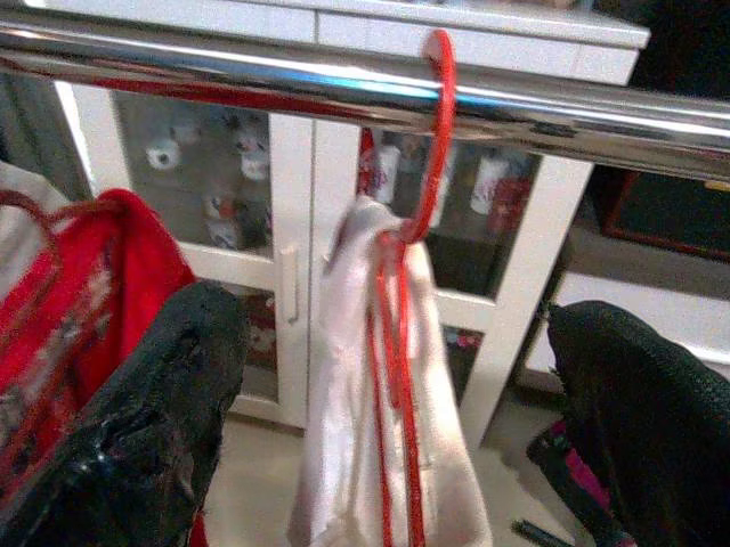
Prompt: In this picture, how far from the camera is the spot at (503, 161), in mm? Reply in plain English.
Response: The depth of the spot at (503, 161) is 671 mm.

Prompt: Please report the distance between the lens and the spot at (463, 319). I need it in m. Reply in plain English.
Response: Relative to the camera, the spot at (463, 319) sits at a depth of 0.761 m.

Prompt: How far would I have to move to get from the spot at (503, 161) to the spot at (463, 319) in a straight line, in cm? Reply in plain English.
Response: The Euclidean distance from the spot at (503, 161) to the spot at (463, 319) measures 25.9 cm.

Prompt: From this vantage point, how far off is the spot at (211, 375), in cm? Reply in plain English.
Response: In camera coordinates, the spot at (211, 375) has a depth of 7.8 cm.

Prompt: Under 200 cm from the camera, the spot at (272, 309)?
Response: yes

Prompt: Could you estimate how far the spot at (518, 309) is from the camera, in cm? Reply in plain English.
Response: The spot at (518, 309) is at a depth of 72.8 cm.

